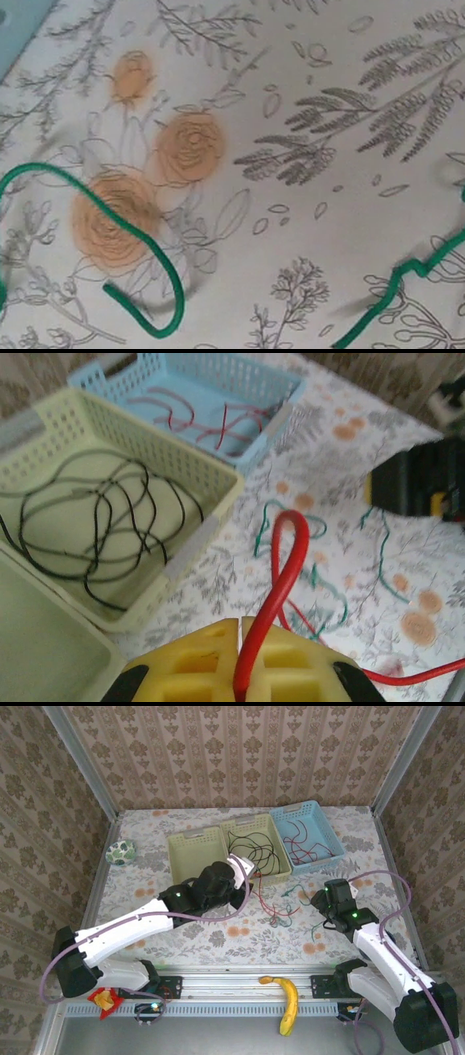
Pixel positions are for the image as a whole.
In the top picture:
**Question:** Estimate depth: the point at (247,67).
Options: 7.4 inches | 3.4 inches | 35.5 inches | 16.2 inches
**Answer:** 7.4 inches

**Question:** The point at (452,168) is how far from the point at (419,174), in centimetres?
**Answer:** 1.0 centimetres

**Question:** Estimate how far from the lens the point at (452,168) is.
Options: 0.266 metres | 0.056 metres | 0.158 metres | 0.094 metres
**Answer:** 0.158 metres

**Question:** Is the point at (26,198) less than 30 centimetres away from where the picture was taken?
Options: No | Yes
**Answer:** Yes

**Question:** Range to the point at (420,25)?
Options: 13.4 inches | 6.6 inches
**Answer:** 6.6 inches

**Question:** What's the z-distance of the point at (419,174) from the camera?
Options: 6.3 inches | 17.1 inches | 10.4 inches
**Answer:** 6.3 inches

